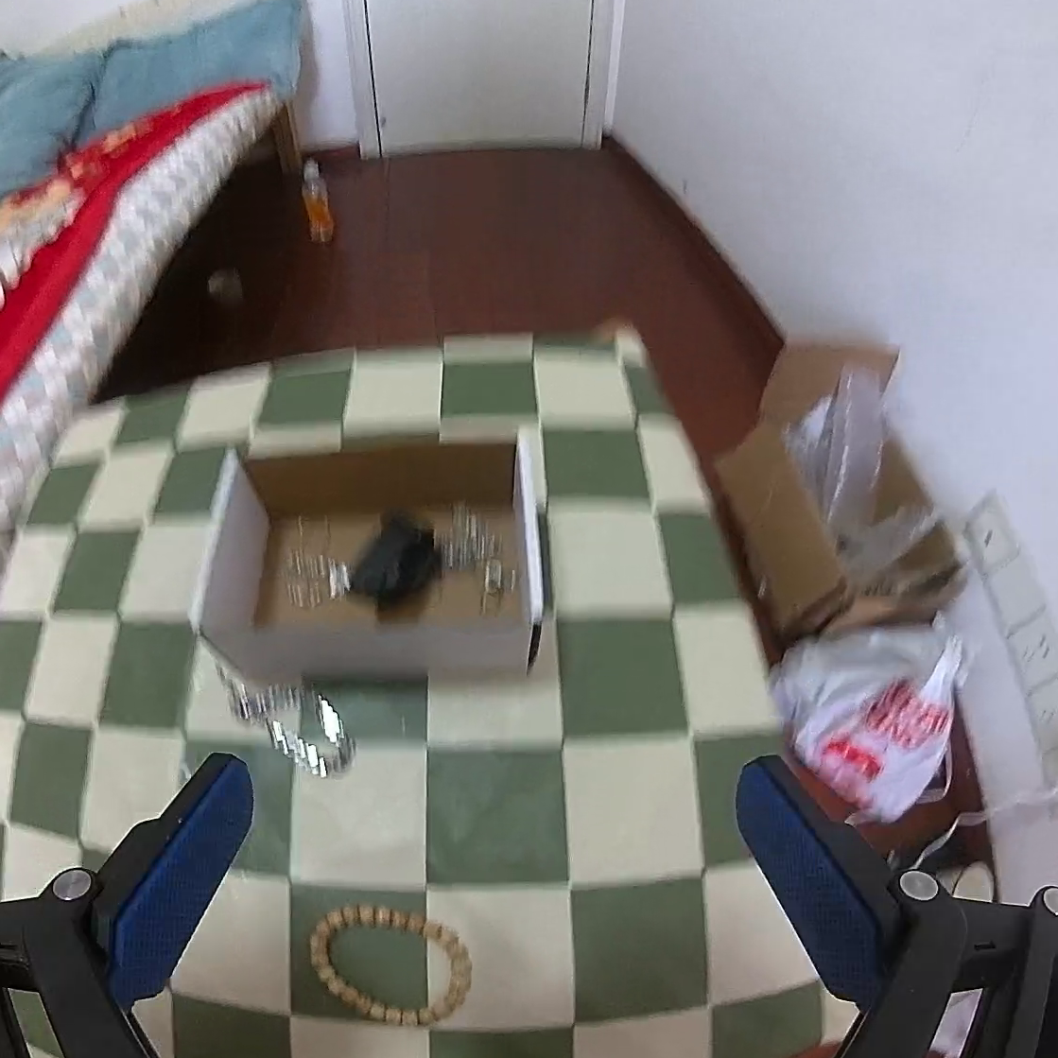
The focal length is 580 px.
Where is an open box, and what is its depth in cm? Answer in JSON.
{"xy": [375, 650], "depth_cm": 29.7}
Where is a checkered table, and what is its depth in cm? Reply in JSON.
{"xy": [593, 802], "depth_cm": 29.8}
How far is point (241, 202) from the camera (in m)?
1.549
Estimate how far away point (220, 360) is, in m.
1.120
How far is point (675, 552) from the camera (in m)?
0.372
